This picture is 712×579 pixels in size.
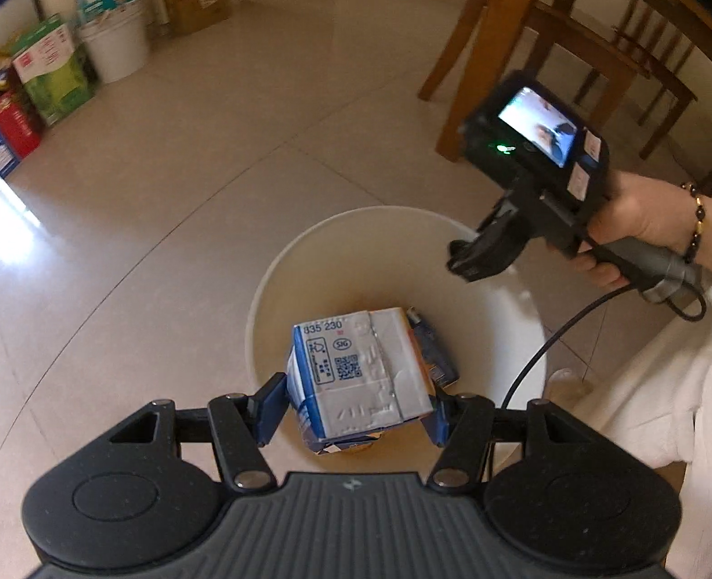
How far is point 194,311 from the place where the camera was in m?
0.488

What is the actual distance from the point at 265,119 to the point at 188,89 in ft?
1.154

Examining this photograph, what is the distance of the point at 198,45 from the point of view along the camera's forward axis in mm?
944

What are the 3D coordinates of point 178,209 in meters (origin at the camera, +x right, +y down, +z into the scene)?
(-0.343, -0.159, 0.579)

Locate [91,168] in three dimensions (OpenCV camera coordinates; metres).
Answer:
(-0.696, -0.329, 0.643)

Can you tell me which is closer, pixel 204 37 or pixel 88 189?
pixel 88 189

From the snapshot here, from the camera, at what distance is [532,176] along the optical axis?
0.163 meters

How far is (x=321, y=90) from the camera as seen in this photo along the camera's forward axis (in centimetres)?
76.9

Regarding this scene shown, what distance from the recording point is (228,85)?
77.9 cm

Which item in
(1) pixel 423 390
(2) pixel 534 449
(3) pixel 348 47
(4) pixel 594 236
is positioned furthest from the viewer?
(3) pixel 348 47

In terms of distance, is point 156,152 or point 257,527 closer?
point 257,527

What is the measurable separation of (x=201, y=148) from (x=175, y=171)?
0.262ft

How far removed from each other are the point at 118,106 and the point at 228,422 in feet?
3.913

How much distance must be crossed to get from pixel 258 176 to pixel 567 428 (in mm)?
656

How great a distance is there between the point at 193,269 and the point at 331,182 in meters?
0.297

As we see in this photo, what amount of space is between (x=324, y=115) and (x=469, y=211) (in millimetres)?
404

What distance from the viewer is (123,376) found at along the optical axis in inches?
17.37

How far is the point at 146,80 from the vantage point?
83.5 cm

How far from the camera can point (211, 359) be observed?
0.455 m

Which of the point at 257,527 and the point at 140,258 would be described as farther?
the point at 140,258

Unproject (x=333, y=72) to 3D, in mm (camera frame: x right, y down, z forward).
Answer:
(-64, -621, 818)

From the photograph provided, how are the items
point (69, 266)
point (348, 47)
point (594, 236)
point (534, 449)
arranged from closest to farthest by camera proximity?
1. point (534, 449)
2. point (594, 236)
3. point (69, 266)
4. point (348, 47)

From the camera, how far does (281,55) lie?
867mm
